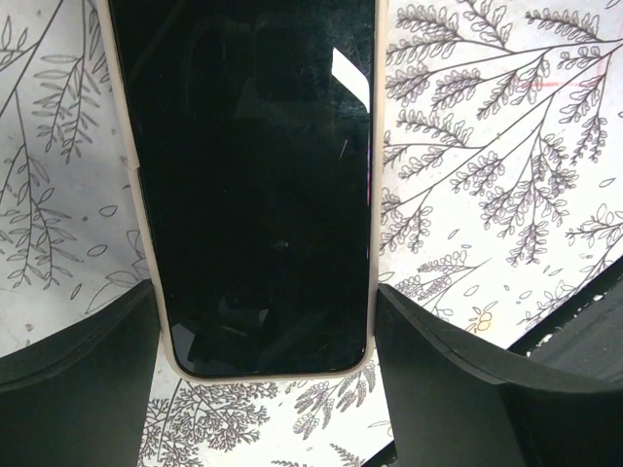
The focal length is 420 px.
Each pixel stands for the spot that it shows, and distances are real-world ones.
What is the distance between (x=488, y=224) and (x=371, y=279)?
0.052m

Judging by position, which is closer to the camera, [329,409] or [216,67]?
[216,67]

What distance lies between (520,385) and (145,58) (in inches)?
4.38

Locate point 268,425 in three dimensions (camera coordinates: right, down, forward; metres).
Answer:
(-0.019, 0.085, 0.182)

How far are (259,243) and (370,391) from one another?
0.306 ft

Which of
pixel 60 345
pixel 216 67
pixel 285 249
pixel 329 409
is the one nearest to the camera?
pixel 60 345

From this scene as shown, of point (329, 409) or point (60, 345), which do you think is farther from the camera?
point (329, 409)

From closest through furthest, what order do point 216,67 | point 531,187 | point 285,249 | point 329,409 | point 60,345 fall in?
point 60,345, point 216,67, point 285,249, point 531,187, point 329,409

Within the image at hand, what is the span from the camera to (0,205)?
12.8 cm

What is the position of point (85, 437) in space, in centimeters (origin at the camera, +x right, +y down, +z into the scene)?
(-4.6, 4.2, 8.1)

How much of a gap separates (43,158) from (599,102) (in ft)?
0.602

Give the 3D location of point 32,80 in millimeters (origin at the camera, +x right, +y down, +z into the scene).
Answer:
(-82, -45, 116)

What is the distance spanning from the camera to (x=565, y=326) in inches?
7.22

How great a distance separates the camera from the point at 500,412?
0.220 feet

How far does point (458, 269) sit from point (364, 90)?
0.270ft

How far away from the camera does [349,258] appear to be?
0.138 m

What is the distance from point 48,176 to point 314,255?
8.9 centimetres

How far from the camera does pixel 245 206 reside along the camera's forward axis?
0.126 meters

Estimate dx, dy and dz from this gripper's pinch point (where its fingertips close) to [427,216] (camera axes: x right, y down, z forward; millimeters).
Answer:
(56, -26, 6)

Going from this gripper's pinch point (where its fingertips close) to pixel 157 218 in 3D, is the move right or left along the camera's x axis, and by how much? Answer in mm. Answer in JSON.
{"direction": "left", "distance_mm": 32}

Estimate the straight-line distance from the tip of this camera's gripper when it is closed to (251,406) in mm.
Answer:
61

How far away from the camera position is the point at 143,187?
0.120m

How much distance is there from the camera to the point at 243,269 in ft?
0.438

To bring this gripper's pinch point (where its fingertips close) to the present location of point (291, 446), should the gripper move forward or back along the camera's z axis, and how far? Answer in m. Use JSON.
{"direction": "forward", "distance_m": 0.040}

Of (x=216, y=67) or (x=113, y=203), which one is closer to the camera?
(x=216, y=67)

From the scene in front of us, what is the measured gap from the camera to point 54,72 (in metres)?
0.117

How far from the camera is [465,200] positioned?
155 millimetres
